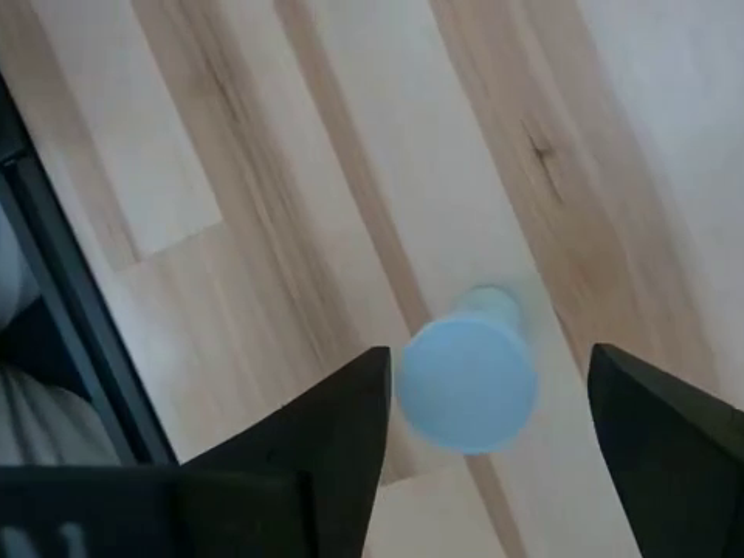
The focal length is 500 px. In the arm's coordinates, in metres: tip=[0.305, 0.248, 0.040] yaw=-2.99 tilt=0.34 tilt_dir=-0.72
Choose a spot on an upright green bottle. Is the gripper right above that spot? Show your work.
Upright green bottle: at (468, 380)
Going straight down, the gripper lands at: (490, 367)
Gap right in the image ~ -0.002 m
Gap up in the image ~ 0.001 m
Image right, in the arm's axes = (cos(yaw), sin(yaw)) = (cos(-2.99), sin(-2.99)) = (-0.989, -0.151)
Image up, in the arm's axes = (-sin(yaw), cos(yaw)) = (0.151, -0.989)
Move = gap right * image right + gap up * image up = -0.002 * (-0.989, -0.151) + 0.001 * (0.151, -0.989) = (0.002, -0.001) m
Target = tip + move = (0.305, 0.248) + (0.002, -0.001) = (0.307, 0.247) m
Length of the move = sqrt(0.002**2 + (-0.001)**2) = 0.002 m
Lined up (within 0.02 m)? 0.002 < 0.02, so yes
